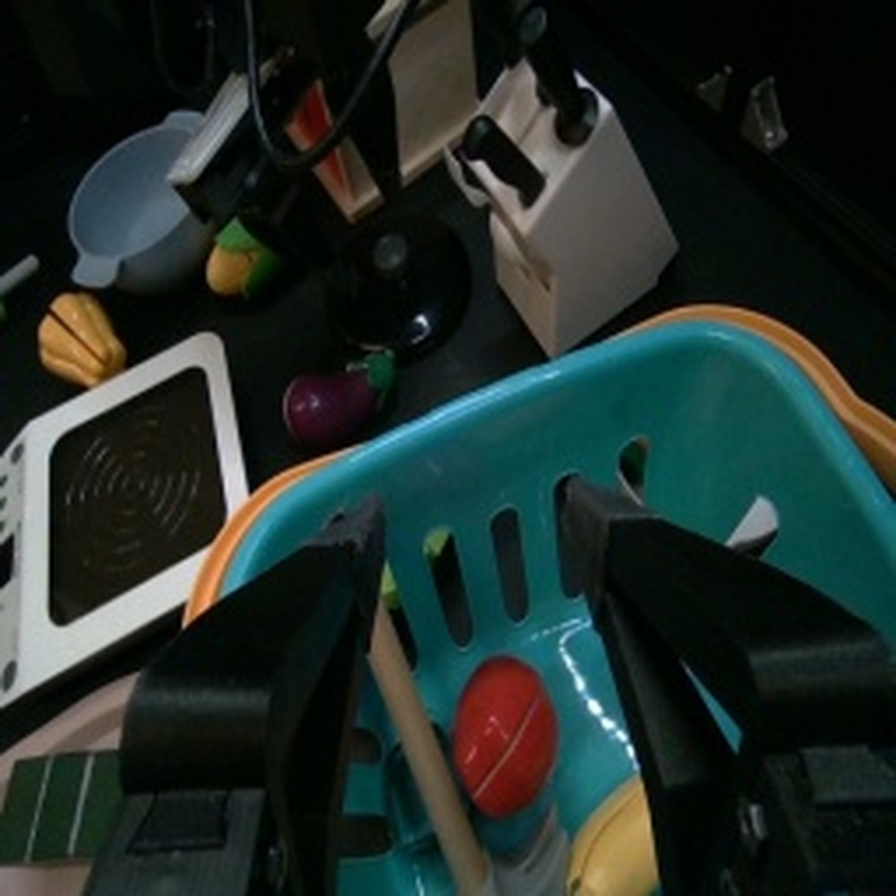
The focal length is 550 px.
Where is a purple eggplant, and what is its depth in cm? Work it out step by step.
Position in the image: (323, 411)
Edges: (289, 420), (386, 391)
Size in pixels = √((386 - 289)² + (420 - 391)²) = 101 px
Physical size ≈ 6.0 cm
Depth = focal length × physical size / size in pixels = 550 × 6.0 / 101 = 32.7 cm
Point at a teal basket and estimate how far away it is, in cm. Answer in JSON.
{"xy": [715, 418], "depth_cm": 22.4}
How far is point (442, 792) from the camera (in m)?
0.220
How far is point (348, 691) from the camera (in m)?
0.114
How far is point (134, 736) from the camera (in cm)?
7.0
